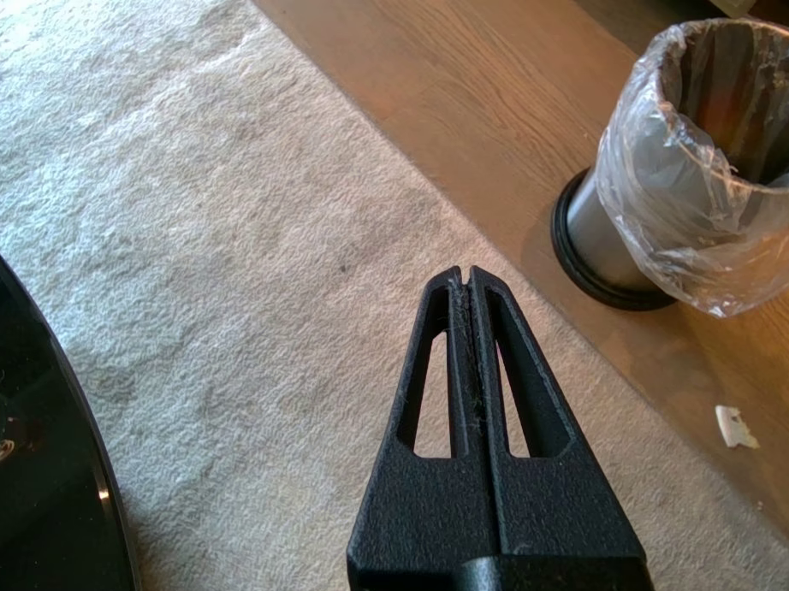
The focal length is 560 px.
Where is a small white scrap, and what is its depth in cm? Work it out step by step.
Location: (730, 422)
Edges: (719, 405), (743, 446)
Apparent size = √((743 − 719)² + (446 − 405)²) = 48 px
Physical size ≈ 6.1 cm
Distance = focal length × physical size ÷ apparent size = 560 × 6.1 ÷ 48 = 71.2 cm
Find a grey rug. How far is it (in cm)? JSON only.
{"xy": [224, 236], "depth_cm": 80.1}
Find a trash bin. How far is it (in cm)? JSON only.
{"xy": [764, 127], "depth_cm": 59.1}
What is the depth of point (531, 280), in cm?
80.1
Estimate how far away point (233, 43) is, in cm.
91.0
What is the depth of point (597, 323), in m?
0.785
